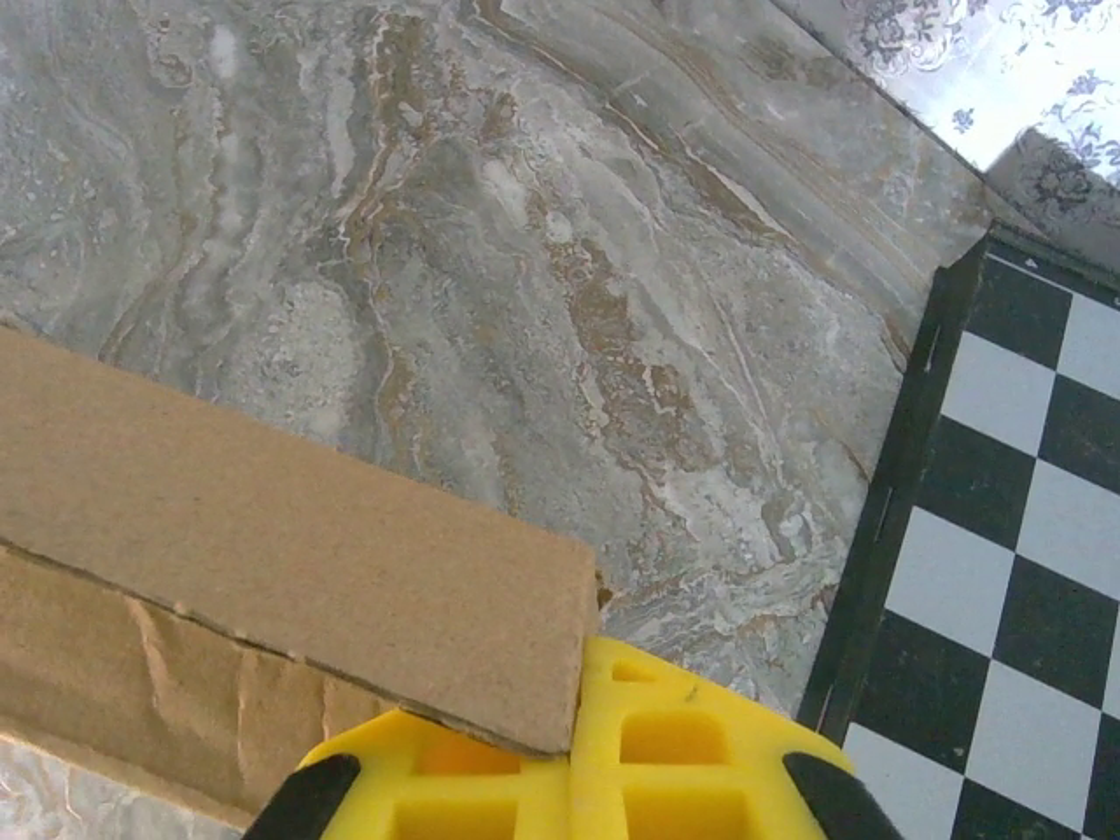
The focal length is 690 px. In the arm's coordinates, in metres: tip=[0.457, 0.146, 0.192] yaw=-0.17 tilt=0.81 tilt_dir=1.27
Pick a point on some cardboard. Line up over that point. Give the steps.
Cardboard: at (223, 587)
Going straight down, the gripper lands at: (510, 682)
Offset right in the image: about -0.040 m
Offset up in the image: about 0.010 m
Image right, in the arm's axes = (cos(yaw), sin(yaw)) = (cos(-0.17), sin(-0.17)) = (0.986, -0.169)
Image up, in the arm's axes = (-sin(yaw), cos(yaw)) = (0.169, 0.986)
Move = offset right * image right + offset up * image up = -0.040 * (0.986, -0.169) + 0.010 * (0.169, 0.986) = (-0.038, 0.017) m
New position = tip + move = (0.457, 0.146) + (-0.038, 0.017) = (0.419, 0.163) m
Length of the move = sqrt((-0.038)^2 + 0.017^2) = 0.042 m
Already lined up (within 0.02 m)? 0.042 >= 0.02, so no
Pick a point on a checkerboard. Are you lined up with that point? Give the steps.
Checkerboard: at (966, 681)
Going straight down, the gripper lands at: (510, 682)
Offset right in the image: about 0.151 m
Offset up in the image: about -0.004 m
Image right, in the arm's axes = (cos(yaw), sin(yaw)) = (cos(-0.17), sin(-0.17)) = (0.986, -0.169)
Image up, in the arm's axes = (-sin(yaw), cos(yaw)) = (0.169, 0.986)
Move = offset right * image right + offset up * image up = 0.151 * (0.986, -0.169) + (-0.004) * (0.169, 0.986) = (0.148, -0.029) m
New position = tip + move = (0.457, 0.146) + (0.148, -0.029) = (0.605, 0.117) m
Length of the move = sqrt(0.148^2 + (-0.029)^2) = 0.151 m
Lined up (within 0.02 m)? 0.151 >= 0.02, so no
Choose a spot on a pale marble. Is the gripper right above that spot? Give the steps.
Pale marble: at (581, 263)
Going straight down, the gripper lands at: (510, 682)
Offset right in the image: about 0.031 m
Offset up in the image: about 0.179 m
Image right, in the arm's axes = (cos(yaw), sin(yaw)) = (cos(-0.17), sin(-0.17)) = (0.986, -0.169)
Image up, in the arm's axes = (-sin(yaw), cos(yaw)) = (0.169, 0.986)
Move = offset right * image right + offset up * image up = 0.031 * (0.986, -0.169) + 0.179 * (0.169, 0.986) = (0.061, 0.171) m
New position = tip + move = (0.457, 0.146) + (0.061, 0.171) = (0.518, 0.317) m
Length of the move = sqrt(0.061^2 + 0.171^2) = 0.182 m
Lined up (within 0.02 m)? 0.182 >= 0.02, so no
